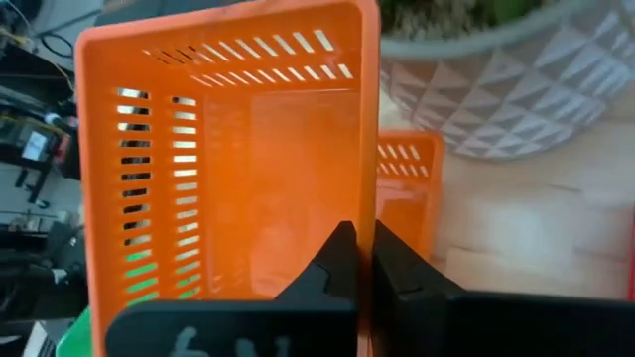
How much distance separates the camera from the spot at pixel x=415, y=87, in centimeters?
14.5

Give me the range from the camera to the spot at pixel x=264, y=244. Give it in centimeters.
17.6

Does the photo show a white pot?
yes

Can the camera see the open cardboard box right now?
no

